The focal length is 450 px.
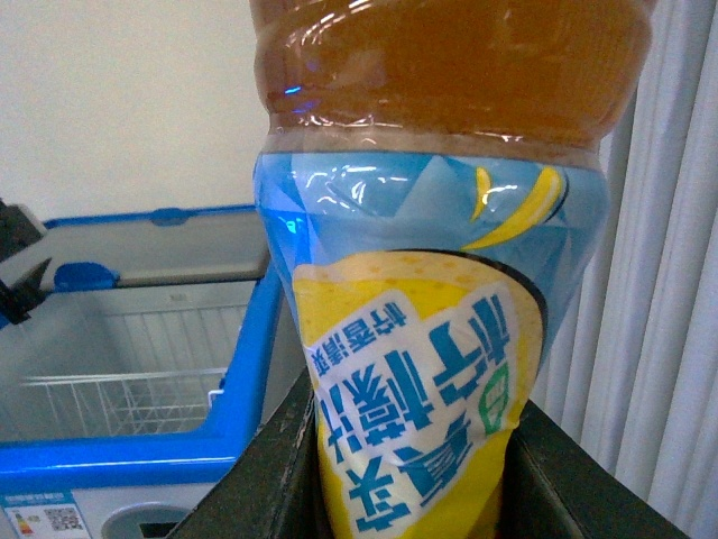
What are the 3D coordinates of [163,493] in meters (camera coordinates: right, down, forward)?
(-0.173, 0.192, 0.390)

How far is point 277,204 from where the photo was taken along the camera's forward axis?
67 mm

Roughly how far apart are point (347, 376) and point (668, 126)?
41.4 cm

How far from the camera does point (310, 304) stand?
68 millimetres

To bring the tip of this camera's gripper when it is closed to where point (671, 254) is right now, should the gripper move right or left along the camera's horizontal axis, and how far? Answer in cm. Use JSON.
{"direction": "right", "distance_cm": 26.2}

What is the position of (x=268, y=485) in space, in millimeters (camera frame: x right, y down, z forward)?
(-13, 30, 63)

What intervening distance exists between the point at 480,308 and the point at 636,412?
1.608ft

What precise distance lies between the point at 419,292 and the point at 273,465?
3.4cm

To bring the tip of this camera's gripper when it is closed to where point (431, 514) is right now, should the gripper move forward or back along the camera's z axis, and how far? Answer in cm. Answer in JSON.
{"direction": "back", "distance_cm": 3.5}

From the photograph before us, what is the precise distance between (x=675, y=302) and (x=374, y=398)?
42.8 cm

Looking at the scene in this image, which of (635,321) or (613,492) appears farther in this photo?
(635,321)

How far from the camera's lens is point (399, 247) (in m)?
0.061

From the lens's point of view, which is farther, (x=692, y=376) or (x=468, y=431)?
(x=692, y=376)

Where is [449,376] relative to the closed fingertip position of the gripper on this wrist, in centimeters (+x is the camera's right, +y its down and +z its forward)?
(0.5, -0.8, -3.8)

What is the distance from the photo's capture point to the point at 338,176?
61 millimetres

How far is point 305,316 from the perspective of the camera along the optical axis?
7.0cm

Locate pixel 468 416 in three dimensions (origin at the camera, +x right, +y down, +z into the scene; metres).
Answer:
(0.016, 0.020, 0.064)

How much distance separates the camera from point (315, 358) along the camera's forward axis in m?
0.070

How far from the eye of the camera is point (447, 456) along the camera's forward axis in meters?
0.064

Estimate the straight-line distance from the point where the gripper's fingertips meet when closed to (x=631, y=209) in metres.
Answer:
0.399

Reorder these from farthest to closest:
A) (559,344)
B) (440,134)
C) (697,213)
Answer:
(559,344), (697,213), (440,134)

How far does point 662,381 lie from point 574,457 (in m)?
0.440

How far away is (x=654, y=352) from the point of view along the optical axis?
0.420 metres

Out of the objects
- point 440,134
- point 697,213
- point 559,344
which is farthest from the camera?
point 559,344

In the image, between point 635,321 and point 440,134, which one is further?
point 635,321

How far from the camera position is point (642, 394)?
17.42 inches

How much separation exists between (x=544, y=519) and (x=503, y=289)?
35mm
